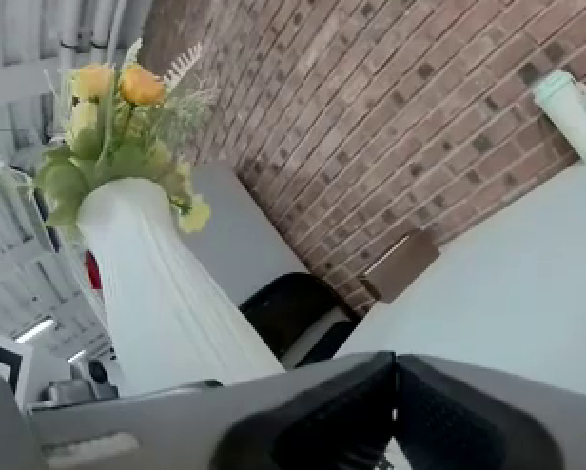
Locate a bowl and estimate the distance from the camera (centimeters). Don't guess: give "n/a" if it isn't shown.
n/a
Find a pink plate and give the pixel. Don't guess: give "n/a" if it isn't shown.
n/a
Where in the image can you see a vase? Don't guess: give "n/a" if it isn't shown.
(155, 288)
